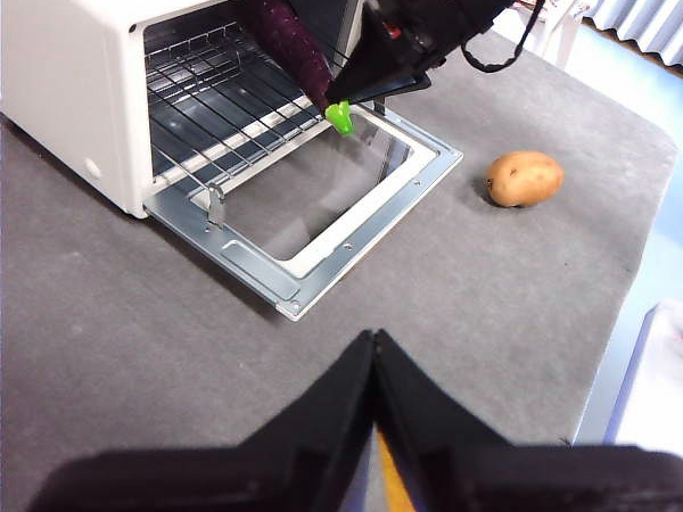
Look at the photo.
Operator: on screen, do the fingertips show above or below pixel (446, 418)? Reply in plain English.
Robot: In the picture, the fingertips are above pixel (446, 418).
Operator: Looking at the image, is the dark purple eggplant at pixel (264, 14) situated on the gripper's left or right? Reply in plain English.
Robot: Easy: left.
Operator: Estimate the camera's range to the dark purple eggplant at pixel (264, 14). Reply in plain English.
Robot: Around 484 millimetres.
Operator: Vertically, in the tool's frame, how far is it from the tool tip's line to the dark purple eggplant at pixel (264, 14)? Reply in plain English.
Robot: 102 millimetres up.
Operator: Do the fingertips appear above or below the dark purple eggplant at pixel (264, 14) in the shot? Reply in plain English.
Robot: In the shot, the fingertips are below the dark purple eggplant at pixel (264, 14).
